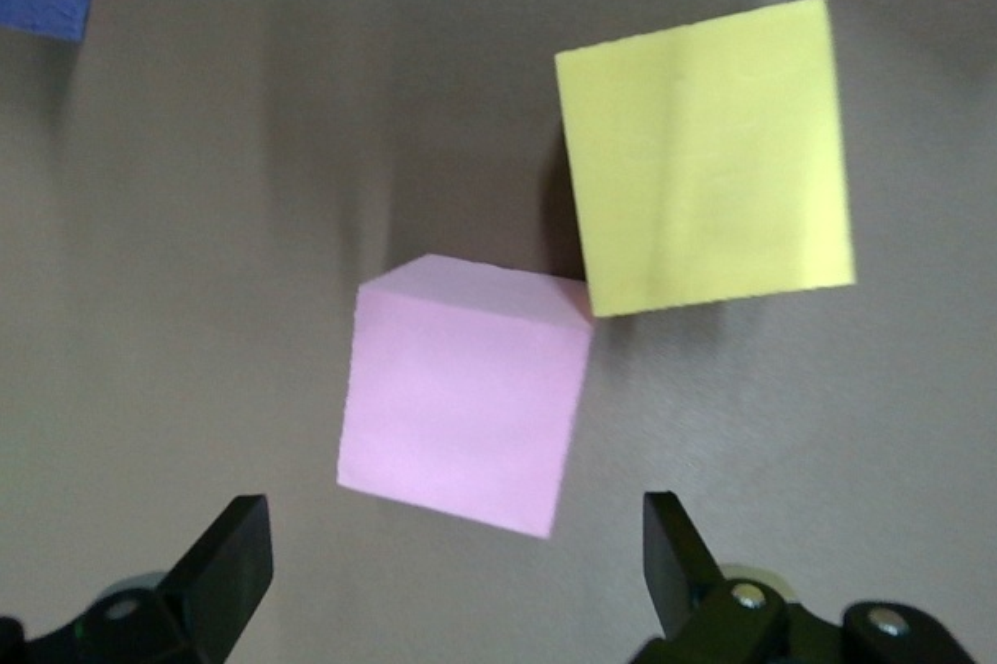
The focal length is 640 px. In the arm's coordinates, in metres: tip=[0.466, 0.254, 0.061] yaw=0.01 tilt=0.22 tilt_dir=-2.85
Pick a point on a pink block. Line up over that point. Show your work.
Pink block: at (459, 394)
Going straight down, the gripper lands at: (462, 496)
Error right in the image ≈ -0.001 m
Error up in the image ≈ 0.029 m
Image right, in the arm's axes = (cos(yaw), sin(yaw)) = (cos(0.01), sin(0.01)) = (1.000, 0.010)
Image up, in the arm's axes = (-sin(yaw), cos(yaw)) = (-0.010, 1.000)
Move = error right × image right + error up × image up = -0.001 × (1.000, 0.010) + 0.029 × (-0.010, 1.000) = (-0.001, 0.029) m
New position = tip + move = (0.466, 0.254) + (-0.001, 0.029) = (0.465, 0.283) m
Length of the move = √((-0.001)² + 0.029²) = 0.029 m
Lined up to begin with (within 0.02 m)? 0.029 ≥ 0.02, so no
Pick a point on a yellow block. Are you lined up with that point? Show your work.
Yellow block: at (705, 159)
Going straight down, the gripper lands at: (462, 496)
Error right in the image ≈ 0.058 m
Error up in the image ≈ 0.087 m
Image right, in the arm's axes = (cos(yaw), sin(yaw)) = (cos(0.01), sin(0.01)) = (1.000, 0.010)
Image up, in the arm's axes = (-sin(yaw), cos(yaw)) = (-0.010, 1.000)
Move = error right × image right + error up × image up = 0.058 × (1.000, 0.010) + 0.087 × (-0.010, 1.000) = (0.057, 0.088) m
New position = tip + move = (0.466, 0.254) + (0.057, 0.088) = (0.523, 0.342) m
Length of the move = √(0.057² + 0.088²) = 0.105 m
Lined up (within 0.02 m)? 0.105 ≥ 0.02, so no
